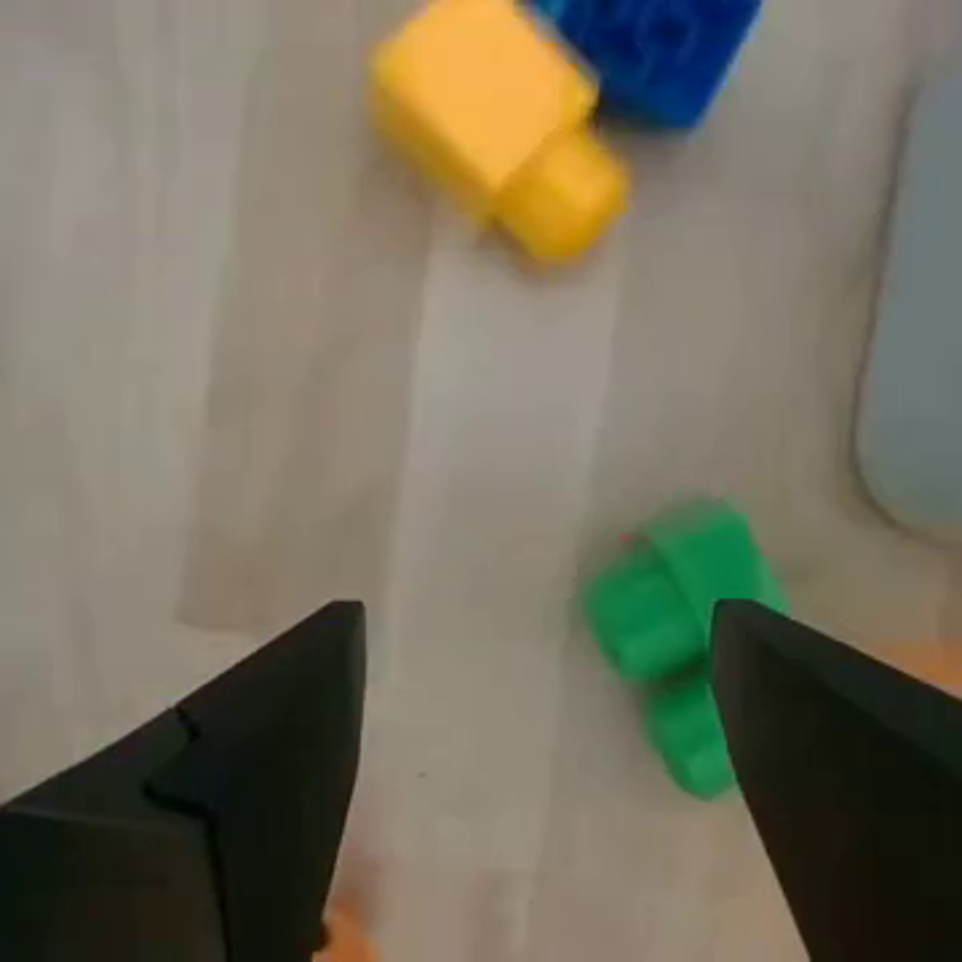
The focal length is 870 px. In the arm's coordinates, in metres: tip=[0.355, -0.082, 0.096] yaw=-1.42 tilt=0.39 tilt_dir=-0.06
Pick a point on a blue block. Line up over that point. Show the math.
Blue block: pixel (680, 49)
Going straight down, the gripper lands at: (462, 574)
Gap right in the image ≈ 0.044 m
Gap up in the image ≈ 0.116 m
Image right, in the arm's axes = (cos(yaw), sin(yaw)) = (cos(-1.42), sin(-1.42)) = (0.150, -0.989)
Image up, in the arm's axes = (-sin(yaw), cos(yaw)) = (0.989, 0.150)
Move = gap right * image right + gap up * image up = 0.044 * (0.150, -0.989) + 0.116 * (0.989, 0.150) = (0.121, -0.026) m
Goal = tip + move = (0.355, -0.082) + (0.121, -0.026) = (0.476, -0.108) m
Distance to move = sqrt(0.121^2 + (-0.026)^2) = 0.124 m
Lined up to begin with (within 0.02 m)? 0.124 >= 0.02, so no
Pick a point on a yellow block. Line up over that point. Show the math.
Yellow block: pixel (498, 121)
Going straight down, the gripper lands at: (462, 574)
Gap right in the image ≈ 0.003 m
Gap up in the image ≈ 0.095 m
Image right, in the arm's axes = (cos(yaw), sin(yaw)) = (cos(-1.42), sin(-1.42)) = (0.150, -0.989)
Image up, in the arm's axes = (-sin(yaw), cos(yaw)) = (0.989, 0.150)
Move = gap right * image right + gap up * image up = 0.003 * (0.150, -0.989) + 0.095 * (0.989, 0.150) = (0.094, 0.011) m
Goal = tip + move = (0.355, -0.082) + (0.094, 0.011) = (0.449, -0.071) m
Distance to move = sqrt(0.094^2 + 0.011^2) = 0.095 m
Lined up to begin with (within 0.02 m)? 0.095 >= 0.02, so no
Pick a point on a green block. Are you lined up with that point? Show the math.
Green block: pixel (680, 637)
Going straight down, the gripper lands at: (462, 574)
Gap right in the image ≈ 0.044 m
Gap up in the image ≈ -0.011 m
Image right, in the arm's axes = (cos(yaw), sin(yaw)) = (cos(-1.42), sin(-1.42)) = (0.150, -0.989)
Image up, in the arm's axes = (-sin(yaw), cos(yaw)) = (0.989, 0.150)
Move = gap right * image right + gap up * image up = 0.044 * (0.150, -0.989) + (-0.011) * (0.989, 0.150) = (-0.004, -0.045) m
Goal = tip + move = (0.355, -0.082) + (-0.004, -0.045) = (0.351, -0.127) m
Distance to move = sqrt((-0.004)^2 + (-0.045)^2) = 0.045 m
Lined up (within 0.02 m)? 0.045 >= 0.02, so no
